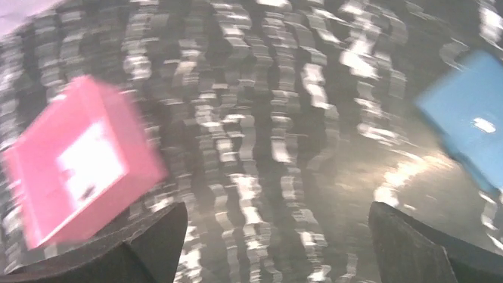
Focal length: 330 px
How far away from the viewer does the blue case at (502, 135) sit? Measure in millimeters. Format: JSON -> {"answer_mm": 271}
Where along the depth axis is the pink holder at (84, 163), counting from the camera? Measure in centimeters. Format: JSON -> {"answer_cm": 49.2}
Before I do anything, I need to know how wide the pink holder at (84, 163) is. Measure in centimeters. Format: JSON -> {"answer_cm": 19.7}
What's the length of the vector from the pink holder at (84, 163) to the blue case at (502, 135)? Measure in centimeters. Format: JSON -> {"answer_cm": 53.1}
